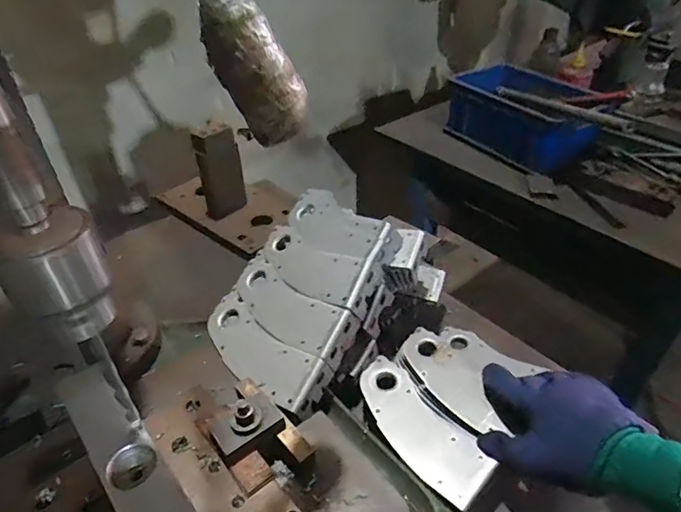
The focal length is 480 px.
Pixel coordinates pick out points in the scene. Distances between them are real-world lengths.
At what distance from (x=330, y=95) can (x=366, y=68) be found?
141 millimetres

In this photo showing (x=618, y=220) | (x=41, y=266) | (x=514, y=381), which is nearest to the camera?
(x=41, y=266)

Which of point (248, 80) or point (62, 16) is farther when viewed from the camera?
point (62, 16)

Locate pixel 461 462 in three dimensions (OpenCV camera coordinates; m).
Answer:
(0.117, 0.199, 0.464)

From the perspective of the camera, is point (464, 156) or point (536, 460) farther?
point (464, 156)

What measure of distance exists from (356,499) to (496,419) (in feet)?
0.571

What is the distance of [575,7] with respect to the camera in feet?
3.576

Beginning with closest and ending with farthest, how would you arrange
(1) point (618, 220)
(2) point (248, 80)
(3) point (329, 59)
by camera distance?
(2) point (248, 80) → (1) point (618, 220) → (3) point (329, 59)

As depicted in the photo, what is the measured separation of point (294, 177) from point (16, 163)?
1.325 metres

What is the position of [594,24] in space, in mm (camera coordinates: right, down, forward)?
(564, -515, 1100)

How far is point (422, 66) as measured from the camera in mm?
1674

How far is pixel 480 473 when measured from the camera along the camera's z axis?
0.455 metres

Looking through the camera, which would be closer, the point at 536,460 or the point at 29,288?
the point at 29,288

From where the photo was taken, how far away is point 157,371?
1.744 feet

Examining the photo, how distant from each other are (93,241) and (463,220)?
110.2 centimetres

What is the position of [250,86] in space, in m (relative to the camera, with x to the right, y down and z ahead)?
(-0.053, -0.099, 0.285)

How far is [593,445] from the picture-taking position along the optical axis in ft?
1.342

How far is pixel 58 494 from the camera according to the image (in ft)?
1.318

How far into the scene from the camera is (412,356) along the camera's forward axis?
1.918ft

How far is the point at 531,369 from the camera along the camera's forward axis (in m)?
0.574

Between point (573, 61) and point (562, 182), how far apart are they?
318 millimetres

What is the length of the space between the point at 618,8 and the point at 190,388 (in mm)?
1238

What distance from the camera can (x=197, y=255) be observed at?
78.9 centimetres
